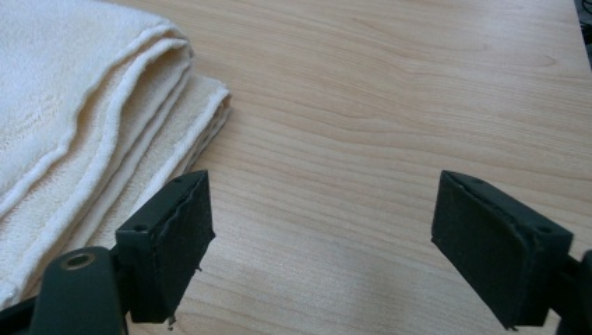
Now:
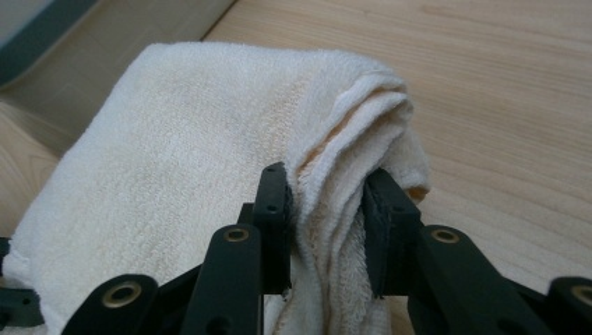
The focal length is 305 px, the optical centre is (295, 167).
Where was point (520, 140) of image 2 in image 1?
[269, 73]
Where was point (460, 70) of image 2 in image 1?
[237, 33]
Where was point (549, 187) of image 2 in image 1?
[282, 99]
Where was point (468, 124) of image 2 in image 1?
[237, 65]
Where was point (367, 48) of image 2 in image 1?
[171, 17]
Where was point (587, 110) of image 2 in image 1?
[308, 56]
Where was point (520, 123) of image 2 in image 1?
[270, 64]
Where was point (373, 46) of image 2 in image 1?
[176, 16]
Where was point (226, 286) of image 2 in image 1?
on the gripper
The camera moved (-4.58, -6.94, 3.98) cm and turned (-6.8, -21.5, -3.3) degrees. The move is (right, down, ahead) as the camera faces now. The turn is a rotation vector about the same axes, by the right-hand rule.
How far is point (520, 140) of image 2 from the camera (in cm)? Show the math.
Same point in image 1: (269, 73)
Lens distortion: small
Corrected for the turn = (269, 73) rotated by (6.8, 21.5, 3.3) degrees = (395, 28)
Disparity in x = 395 - 520 = -125 px
Pixels from centre = 395 - 295 = 100 px
Depth = (focal length * move right - pixels from centre * move ahead) / disparity = (305 * (-4.58) - 100 * 3.98) / (-125) = (-1396.9 - 398) / (-125) = -1794.9 / (-125) = 14.4 cm
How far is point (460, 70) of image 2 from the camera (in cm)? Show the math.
Same point in image 1: (237, 33)
Lens distortion: small
Corrected for the turn = (237, 33) rotated by (6.8, 21.5, 3.3) degrees = (362, -14)
Disparity in x = 362 - 460 = -98 px
Pixels from centre = 362 - 295 = 67 px
Depth = (focal length * move right - pixels from centre * move ahead) / disparity = (305 * (-4.58) - 67 * 3.98) / (-98) = (-1396.9 - 266.66) / (-98) = -1663.56 / (-98) = 17.0 cm
